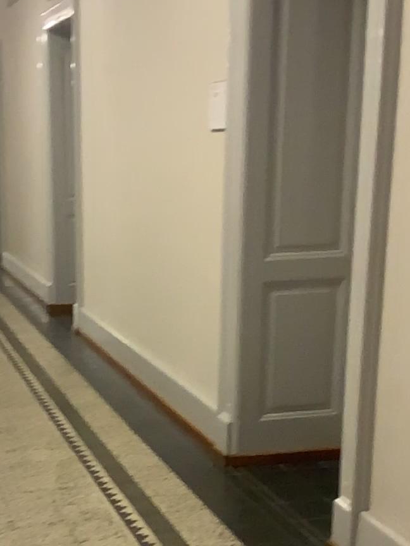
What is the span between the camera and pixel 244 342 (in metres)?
4.54

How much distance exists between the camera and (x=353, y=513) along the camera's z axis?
3.54 m

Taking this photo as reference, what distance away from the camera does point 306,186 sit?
4.60m

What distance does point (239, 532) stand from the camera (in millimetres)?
3800

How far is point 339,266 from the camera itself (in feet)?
15.6

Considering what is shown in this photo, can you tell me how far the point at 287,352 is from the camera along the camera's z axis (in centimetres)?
467

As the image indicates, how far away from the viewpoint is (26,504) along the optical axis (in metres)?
4.02

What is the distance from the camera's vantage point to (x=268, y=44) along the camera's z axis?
4.42 m
